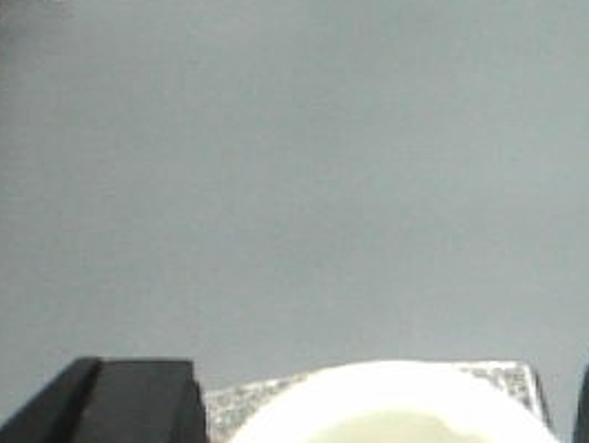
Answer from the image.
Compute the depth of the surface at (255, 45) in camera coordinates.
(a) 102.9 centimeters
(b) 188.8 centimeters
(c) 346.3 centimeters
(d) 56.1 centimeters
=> (b)
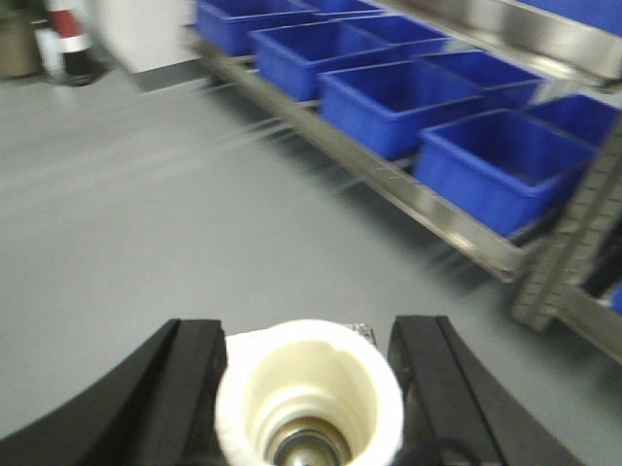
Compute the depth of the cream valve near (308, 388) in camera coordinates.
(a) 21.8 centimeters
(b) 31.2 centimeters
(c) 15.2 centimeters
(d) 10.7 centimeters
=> (a)
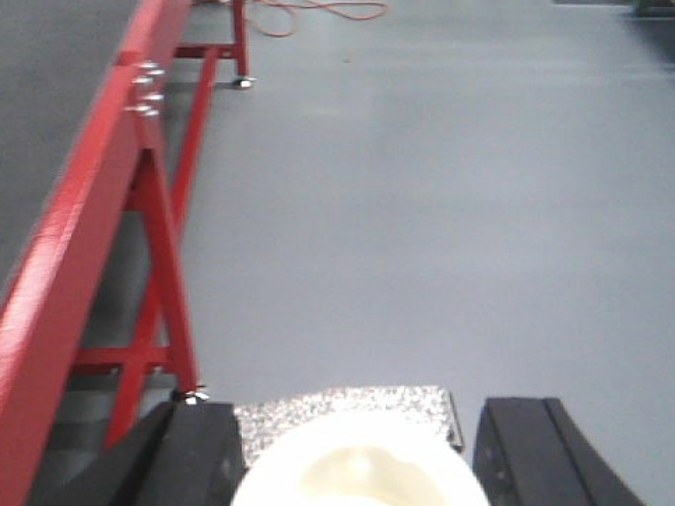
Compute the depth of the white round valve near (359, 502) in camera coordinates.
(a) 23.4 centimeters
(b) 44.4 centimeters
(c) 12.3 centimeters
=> (a)
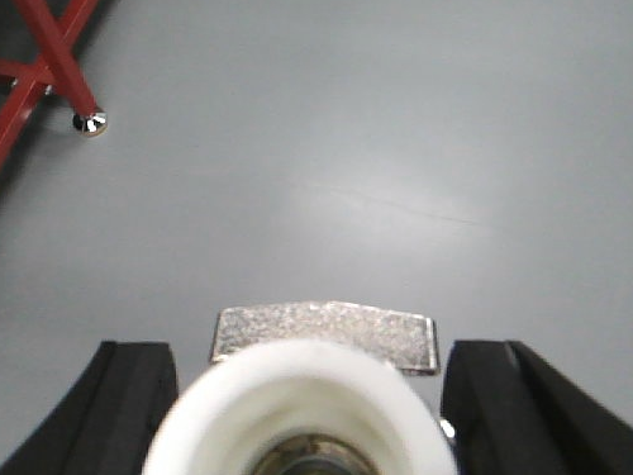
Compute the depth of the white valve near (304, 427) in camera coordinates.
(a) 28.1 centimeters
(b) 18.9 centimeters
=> (b)
